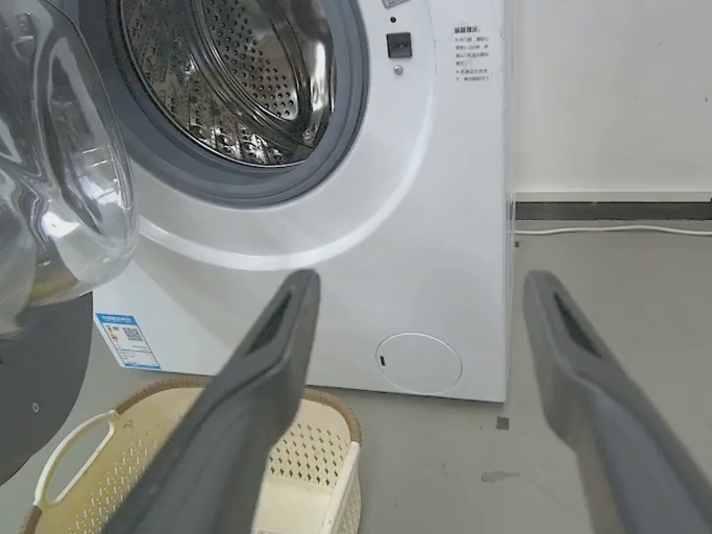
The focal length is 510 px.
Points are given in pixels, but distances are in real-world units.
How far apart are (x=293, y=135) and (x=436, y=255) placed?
50.1 centimetres

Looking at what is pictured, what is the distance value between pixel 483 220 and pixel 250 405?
46.3cm

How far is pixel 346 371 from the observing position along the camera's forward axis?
0.708m

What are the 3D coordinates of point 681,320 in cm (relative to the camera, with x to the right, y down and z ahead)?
(51.2, 8.5, 75.9)

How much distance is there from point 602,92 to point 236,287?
2.388 ft

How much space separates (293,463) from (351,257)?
26.3 centimetres

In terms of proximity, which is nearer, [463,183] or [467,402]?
[463,183]

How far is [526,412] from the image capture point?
0.677 m

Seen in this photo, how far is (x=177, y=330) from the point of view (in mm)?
758

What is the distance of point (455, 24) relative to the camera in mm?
418

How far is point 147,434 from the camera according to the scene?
62.6 cm

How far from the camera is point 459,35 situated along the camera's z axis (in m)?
0.422

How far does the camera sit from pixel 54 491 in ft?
2.376

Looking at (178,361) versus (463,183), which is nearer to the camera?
(463,183)

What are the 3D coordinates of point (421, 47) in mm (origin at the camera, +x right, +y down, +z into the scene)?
(59, -199, 453)

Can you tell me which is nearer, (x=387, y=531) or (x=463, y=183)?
(x=463, y=183)

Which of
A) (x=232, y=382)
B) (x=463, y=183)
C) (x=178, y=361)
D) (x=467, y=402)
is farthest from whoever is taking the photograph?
(x=178, y=361)

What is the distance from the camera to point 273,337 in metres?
0.095

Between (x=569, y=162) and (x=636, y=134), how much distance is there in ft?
0.430

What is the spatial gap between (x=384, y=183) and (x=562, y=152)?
59.1 cm

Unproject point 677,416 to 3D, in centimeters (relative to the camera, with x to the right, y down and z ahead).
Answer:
(41.7, 19.6, 62.7)

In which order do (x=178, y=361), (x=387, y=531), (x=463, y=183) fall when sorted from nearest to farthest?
(x=463, y=183) → (x=387, y=531) → (x=178, y=361)

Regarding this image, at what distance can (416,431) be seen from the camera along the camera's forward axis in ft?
2.266
